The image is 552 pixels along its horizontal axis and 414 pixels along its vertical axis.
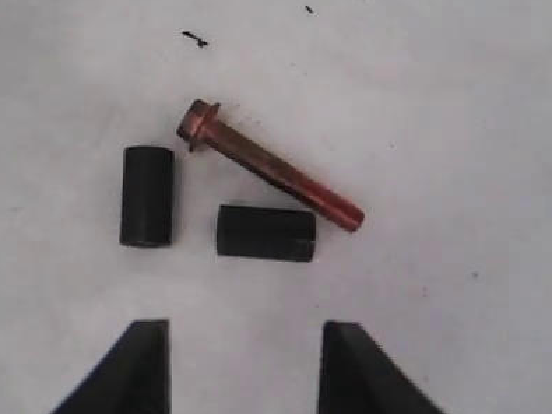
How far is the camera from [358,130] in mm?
269

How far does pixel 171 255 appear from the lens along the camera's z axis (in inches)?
9.87

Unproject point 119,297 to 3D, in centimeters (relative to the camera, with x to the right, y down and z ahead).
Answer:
(-5.6, 3.2, 24.5)

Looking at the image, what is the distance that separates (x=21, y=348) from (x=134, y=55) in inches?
4.52

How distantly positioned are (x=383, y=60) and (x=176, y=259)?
113mm

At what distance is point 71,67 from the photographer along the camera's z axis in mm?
256

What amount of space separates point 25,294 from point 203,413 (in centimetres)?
7.5

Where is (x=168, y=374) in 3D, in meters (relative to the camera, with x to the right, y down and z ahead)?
(-0.018, 0.027, 0.114)

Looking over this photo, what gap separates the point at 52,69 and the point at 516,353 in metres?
0.203

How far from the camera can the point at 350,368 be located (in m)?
0.099

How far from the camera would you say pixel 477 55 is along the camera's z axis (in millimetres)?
281

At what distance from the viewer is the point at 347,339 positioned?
108 millimetres

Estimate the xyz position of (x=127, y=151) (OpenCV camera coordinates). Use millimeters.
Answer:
(-51, -19, 233)

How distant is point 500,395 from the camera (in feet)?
0.857

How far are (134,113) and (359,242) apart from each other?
0.321ft

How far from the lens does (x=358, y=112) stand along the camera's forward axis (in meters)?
0.270

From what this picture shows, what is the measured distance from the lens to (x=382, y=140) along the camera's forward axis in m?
0.270

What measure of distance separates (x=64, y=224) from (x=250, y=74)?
3.55 inches
